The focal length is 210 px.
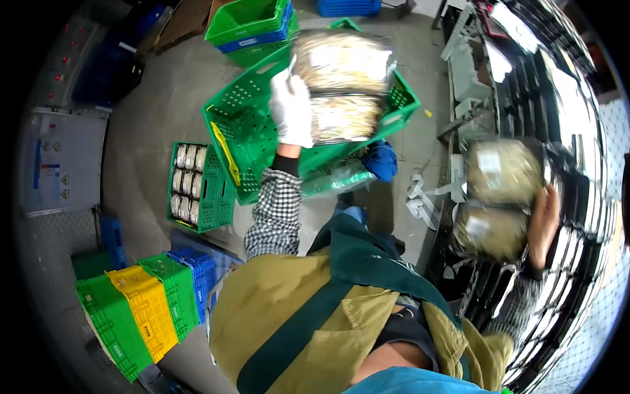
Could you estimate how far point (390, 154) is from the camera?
796mm

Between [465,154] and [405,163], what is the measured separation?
43.93 inches

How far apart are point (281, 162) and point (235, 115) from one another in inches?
22.41

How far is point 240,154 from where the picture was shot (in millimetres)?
755

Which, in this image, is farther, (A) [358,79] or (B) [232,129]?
(B) [232,129]

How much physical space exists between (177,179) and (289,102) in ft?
4.444

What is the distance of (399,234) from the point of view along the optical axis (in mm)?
1356

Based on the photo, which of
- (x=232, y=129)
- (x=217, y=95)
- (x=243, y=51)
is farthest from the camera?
(x=243, y=51)

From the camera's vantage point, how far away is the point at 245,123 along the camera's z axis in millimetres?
785

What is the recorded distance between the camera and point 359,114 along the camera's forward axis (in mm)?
377

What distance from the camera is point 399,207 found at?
134.4 centimetres

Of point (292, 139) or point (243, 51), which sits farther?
point (243, 51)

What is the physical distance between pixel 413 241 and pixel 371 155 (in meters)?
0.851

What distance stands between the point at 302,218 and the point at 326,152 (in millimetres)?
985

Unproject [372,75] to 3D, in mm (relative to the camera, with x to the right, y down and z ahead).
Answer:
(100, -220, 313)

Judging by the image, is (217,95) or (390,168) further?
(390,168)

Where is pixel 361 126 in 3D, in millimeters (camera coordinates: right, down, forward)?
(99, -150, 411)

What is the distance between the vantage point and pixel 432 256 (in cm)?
106.6

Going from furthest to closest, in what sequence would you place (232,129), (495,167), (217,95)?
(232,129) → (217,95) → (495,167)

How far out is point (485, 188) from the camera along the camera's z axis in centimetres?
26.5

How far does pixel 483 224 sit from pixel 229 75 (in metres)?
2.171

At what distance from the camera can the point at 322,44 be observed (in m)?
0.278

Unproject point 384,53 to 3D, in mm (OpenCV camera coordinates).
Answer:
(121, -260, 289)
